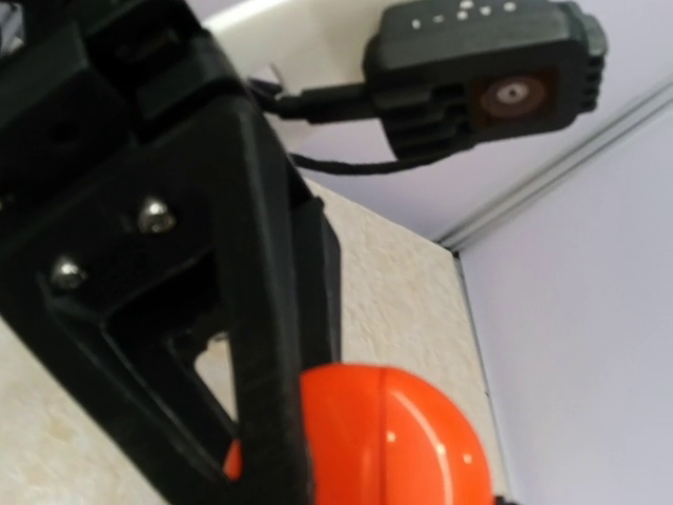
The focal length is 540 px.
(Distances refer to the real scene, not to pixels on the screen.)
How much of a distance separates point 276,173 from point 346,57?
43mm

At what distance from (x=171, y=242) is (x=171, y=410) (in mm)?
36

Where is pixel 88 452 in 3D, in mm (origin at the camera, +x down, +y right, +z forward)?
(144, -175, 355)

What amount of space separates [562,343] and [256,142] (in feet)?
2.397

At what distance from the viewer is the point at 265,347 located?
8.8 centimetres

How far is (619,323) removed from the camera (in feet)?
2.176

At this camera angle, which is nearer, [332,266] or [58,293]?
[58,293]

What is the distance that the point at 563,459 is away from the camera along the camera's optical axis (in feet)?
2.163

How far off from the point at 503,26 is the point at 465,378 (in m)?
0.678

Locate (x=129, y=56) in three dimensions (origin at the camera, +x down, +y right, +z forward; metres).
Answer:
(-0.036, -0.037, 0.093)

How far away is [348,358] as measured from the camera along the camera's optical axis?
590 millimetres

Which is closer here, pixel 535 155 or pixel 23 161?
pixel 23 161

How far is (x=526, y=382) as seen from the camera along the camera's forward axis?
0.745 meters

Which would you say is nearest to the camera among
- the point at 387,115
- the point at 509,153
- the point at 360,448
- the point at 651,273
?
the point at 360,448

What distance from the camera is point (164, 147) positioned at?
0.093 m

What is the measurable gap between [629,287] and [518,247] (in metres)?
0.206

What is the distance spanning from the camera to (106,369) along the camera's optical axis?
0.097m

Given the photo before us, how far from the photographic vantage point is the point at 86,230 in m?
0.096

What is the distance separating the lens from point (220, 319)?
12.8 centimetres

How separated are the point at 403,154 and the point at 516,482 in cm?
69.9

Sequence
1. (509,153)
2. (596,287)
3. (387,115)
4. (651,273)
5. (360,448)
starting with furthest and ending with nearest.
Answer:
1. (509,153)
2. (596,287)
3. (651,273)
4. (387,115)
5. (360,448)

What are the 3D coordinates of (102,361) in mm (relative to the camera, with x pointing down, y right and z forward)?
(21, -44, 98)

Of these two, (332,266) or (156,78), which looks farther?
(332,266)
